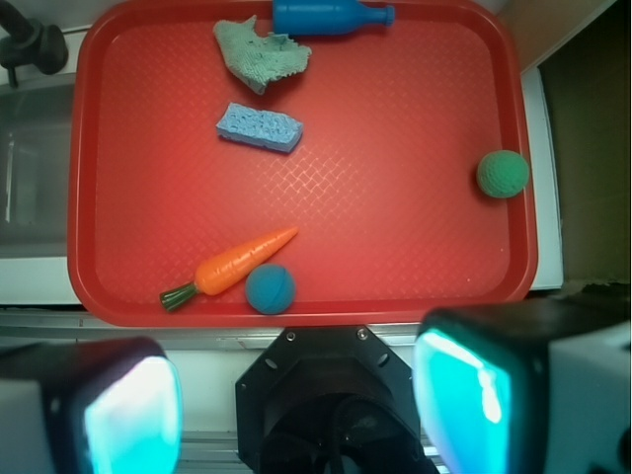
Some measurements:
Input: Please tell me the depth of pixel 416,47 as seen from the camera. Measure in inches. Tell me briefly.
Output: It's 12 in away.
Input: Tell me how far it is between pixel 58,255 and pixel 416,47. Measure in inches. Tell me briefly.
Output: Straight line: 15 in.
Input: Is it more than 6.2 in from the camera to pixel 92,164? Write 1 for yes and 0 for no.
Output: 1
Input: How far into the scene is pixel 421,47, counting from the camera? Measure in inches. Tell me briefly.
Output: About 12 in.
Input: Quick one: depth of pixel 58,255? Measure in inches. Tell me briefly.
Output: The camera is 11 in from pixel 58,255.
Input: Compute the depth of pixel 83,195 in camera coordinates. Measure in inches. Tell me briefly.
Output: 11 in from the camera.
